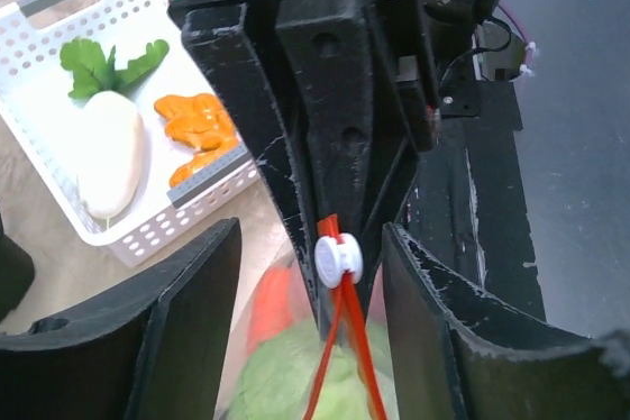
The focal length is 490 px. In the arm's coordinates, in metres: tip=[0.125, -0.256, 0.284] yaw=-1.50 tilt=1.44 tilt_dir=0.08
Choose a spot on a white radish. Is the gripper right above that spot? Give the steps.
White radish: pixel (109, 151)
Spot straight below the gripper: (312, 249)
Gap right in the picture ~ -0.194 m
Gap up in the picture ~ 0.177 m
Picture right, in the arm's axes = (cos(yaw), sin(yaw)) = (cos(-1.50), sin(-1.50)) = (0.071, -0.997)
Picture up, in the arm's axes = (-sin(yaw), cos(yaw)) = (0.997, 0.071)
Move = gap right * picture right + gap up * picture up = -0.194 * (0.071, -0.997) + 0.177 * (0.997, 0.071) = (0.163, 0.206) m
Target = tip + move = (0.125, -0.256) + (0.163, 0.206) = (0.288, -0.050) m
Distance to move = sqrt(0.163**2 + 0.206**2) = 0.263 m
Lined up (within 0.02 m)? 0.263 >= 0.02, so no
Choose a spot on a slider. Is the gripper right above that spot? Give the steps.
Slider: pixel (338, 259)
Spot straight below the gripper: (312, 249)
Gap right in the picture ~ 0.009 m
Gap up in the picture ~ -0.005 m
Picture right, in the arm's axes = (cos(yaw), sin(yaw)) = (cos(-1.50), sin(-1.50)) = (0.071, -0.997)
Picture up, in the arm's axes = (-sin(yaw), cos(yaw)) = (0.997, 0.071)
Move = gap right * picture right + gap up * picture up = 0.009 * (0.071, -0.997) + (-0.005) * (0.997, 0.071) = (-0.004, -0.009) m
Target = tip + move = (0.125, -0.256) + (-0.004, -0.009) = (0.121, -0.265) m
Distance to move = sqrt((-0.004)**2 + (-0.009)**2) = 0.010 m
Lined up (within 0.02 m)? 0.010 < 0.02, so yes
